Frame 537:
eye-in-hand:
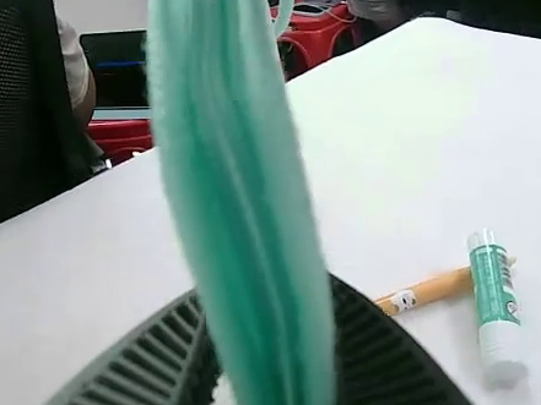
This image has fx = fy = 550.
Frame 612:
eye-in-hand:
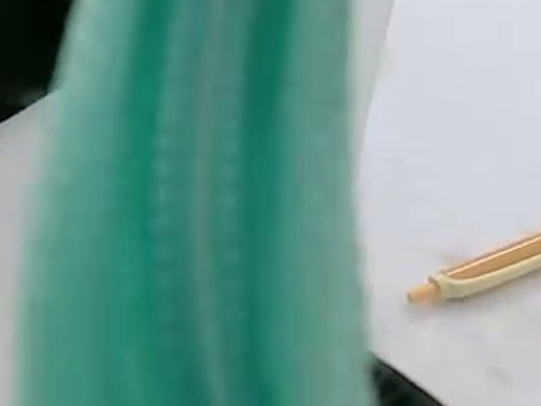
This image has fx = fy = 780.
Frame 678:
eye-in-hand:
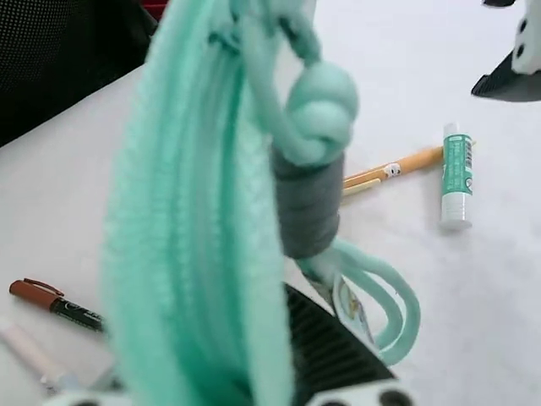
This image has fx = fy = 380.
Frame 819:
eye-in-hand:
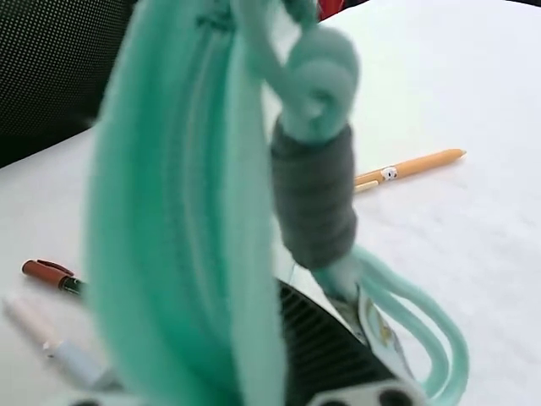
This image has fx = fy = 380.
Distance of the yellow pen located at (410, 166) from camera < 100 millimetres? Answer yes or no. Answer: No
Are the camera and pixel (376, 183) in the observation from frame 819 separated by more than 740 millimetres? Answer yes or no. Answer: No
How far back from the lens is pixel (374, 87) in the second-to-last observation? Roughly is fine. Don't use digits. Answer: Three hundred fifty-four millimetres
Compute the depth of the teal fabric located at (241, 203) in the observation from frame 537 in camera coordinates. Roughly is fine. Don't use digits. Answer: One hundred two millimetres
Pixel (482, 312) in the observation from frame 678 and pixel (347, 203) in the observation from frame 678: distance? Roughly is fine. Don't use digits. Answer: One hundred eighteen millimetres
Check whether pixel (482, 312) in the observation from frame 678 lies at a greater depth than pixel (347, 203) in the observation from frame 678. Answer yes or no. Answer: No
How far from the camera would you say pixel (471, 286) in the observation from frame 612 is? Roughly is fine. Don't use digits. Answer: Two hundred ninety-nine millimetres
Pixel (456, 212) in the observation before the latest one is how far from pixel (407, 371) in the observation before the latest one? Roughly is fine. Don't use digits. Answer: One hundred fifteen millimetres
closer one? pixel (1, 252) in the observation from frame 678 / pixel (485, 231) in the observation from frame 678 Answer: Pixel (485, 231) in the observation from frame 678
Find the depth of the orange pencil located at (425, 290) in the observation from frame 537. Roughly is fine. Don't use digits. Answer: Three hundred sixteen millimetres
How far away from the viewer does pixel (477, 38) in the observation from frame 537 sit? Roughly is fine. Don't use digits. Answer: Five hundred sixty-eight millimetres
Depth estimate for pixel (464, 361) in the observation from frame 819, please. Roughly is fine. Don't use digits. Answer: Two hundred forty-three millimetres
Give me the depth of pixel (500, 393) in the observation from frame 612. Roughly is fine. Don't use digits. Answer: Two hundred seventy-four millimetres
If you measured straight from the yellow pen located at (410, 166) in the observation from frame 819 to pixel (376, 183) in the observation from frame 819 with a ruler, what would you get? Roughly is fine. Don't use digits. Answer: Thirty-one millimetres
